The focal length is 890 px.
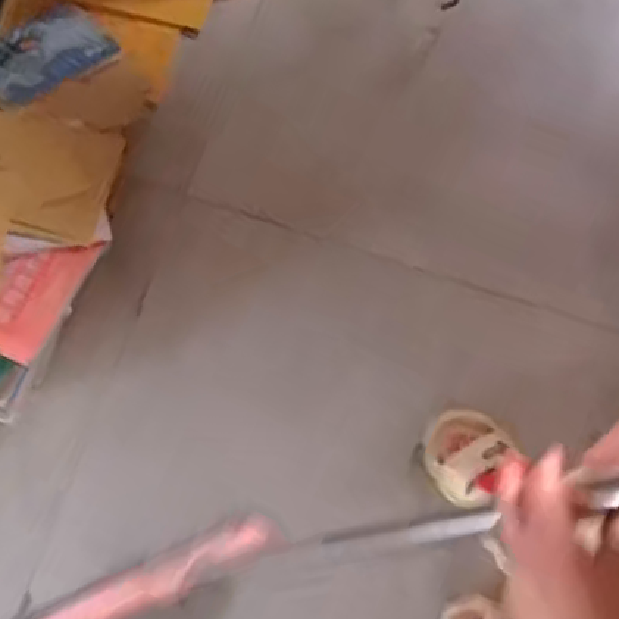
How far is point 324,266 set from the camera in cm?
128.0

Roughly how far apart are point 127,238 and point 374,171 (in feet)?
1.254

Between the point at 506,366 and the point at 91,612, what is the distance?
66.9 centimetres

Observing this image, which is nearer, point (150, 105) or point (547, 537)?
point (547, 537)

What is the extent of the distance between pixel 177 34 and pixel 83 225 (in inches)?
14.30

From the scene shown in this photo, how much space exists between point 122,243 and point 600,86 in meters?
0.789

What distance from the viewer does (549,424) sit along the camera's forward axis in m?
1.350

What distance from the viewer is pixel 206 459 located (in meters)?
1.341

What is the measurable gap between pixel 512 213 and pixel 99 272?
24.57 inches

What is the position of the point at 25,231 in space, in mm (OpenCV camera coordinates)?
(-366, -104, 1152)

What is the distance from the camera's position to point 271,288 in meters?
1.292

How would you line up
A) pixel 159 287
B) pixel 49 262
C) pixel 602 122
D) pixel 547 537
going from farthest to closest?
pixel 602 122 → pixel 159 287 → pixel 49 262 → pixel 547 537

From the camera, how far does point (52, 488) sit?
4.101ft

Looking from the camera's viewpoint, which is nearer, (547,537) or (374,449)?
(547,537)

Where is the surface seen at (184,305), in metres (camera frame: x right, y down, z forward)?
(-0.178, -0.010, 1.281)

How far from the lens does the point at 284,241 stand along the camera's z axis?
1268 millimetres

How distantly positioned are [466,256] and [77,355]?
56.9cm

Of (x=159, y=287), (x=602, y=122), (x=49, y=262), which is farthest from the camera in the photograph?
(x=602, y=122)

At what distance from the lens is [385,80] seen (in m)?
1.361

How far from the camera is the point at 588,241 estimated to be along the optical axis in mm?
1359

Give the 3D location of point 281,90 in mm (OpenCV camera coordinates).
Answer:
(-42, -335, 1327)

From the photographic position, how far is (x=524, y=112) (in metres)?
1.390

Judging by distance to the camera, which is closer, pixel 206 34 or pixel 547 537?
pixel 547 537
